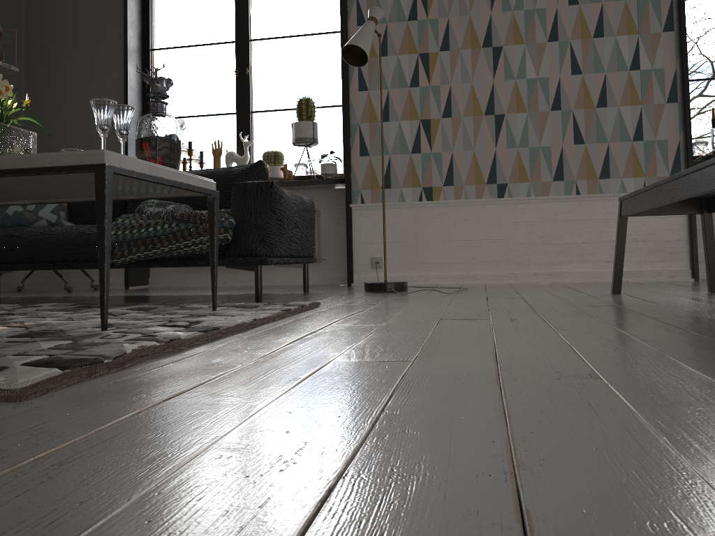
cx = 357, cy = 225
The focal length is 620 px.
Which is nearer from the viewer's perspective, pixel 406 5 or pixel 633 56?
pixel 633 56

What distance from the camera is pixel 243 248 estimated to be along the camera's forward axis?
2934 millimetres

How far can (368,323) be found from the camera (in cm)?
189

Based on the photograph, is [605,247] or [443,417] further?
[605,247]

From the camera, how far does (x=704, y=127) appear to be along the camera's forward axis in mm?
32699

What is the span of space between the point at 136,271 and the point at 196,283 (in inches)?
18.8

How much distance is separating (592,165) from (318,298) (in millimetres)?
2247

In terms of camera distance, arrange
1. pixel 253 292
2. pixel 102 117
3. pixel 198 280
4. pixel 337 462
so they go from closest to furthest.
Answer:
pixel 337 462 < pixel 102 117 < pixel 253 292 < pixel 198 280

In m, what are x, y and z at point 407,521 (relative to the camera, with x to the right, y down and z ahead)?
(0.04, 0.22, 0.47)

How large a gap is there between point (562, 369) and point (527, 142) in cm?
348

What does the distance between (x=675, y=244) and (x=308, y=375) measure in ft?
12.3

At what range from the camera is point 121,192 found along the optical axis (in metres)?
2.24

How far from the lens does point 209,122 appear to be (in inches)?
1506

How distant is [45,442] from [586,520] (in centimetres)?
56

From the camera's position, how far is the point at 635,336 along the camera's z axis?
4.76 feet

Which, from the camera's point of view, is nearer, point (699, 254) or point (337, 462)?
point (337, 462)

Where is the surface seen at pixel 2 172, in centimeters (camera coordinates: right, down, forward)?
(-98, -15, 171)

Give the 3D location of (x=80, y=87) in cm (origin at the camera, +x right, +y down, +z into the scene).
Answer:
(-226, -113, 503)

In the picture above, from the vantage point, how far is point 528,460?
59 cm

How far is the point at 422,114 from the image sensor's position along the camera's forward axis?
176 inches

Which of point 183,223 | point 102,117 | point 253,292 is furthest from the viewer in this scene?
point 253,292

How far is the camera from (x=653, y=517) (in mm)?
455

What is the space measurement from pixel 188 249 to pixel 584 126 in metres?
2.83
